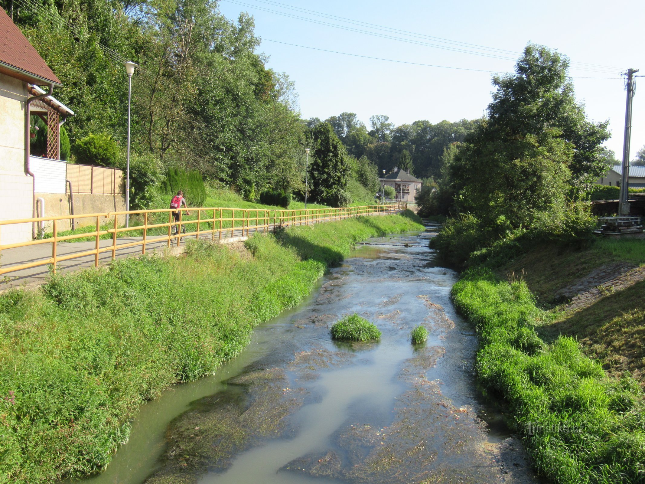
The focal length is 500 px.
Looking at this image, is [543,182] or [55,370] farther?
[543,182]

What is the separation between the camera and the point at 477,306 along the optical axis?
52.5 feet

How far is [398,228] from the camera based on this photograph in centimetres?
5088

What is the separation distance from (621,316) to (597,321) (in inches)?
21.9

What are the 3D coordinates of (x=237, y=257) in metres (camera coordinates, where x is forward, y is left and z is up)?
(17.61, 2.97, -0.54)

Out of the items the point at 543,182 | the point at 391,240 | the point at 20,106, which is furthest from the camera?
the point at 391,240

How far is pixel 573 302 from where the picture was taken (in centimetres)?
1389

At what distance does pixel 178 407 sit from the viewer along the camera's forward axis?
9.12m

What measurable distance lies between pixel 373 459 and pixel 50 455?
4.42m

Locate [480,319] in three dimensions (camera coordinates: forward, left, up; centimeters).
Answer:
(1482, -466, -228)

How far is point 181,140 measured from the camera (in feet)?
124

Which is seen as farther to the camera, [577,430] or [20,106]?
[20,106]

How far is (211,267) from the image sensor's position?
1516 cm

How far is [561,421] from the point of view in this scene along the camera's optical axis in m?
7.89

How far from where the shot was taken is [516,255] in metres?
22.4

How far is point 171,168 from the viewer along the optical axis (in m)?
29.8

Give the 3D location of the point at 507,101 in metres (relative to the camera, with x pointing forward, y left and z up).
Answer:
(30.41, -11.15, 8.49)

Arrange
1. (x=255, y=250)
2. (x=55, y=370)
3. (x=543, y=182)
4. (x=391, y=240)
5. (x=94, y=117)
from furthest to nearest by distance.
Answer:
(x=391, y=240) > (x=94, y=117) > (x=543, y=182) > (x=255, y=250) > (x=55, y=370)

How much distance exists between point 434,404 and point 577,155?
26399 millimetres

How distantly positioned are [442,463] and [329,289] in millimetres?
12773

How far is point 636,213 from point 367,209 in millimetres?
30770

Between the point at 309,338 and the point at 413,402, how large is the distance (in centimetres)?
444
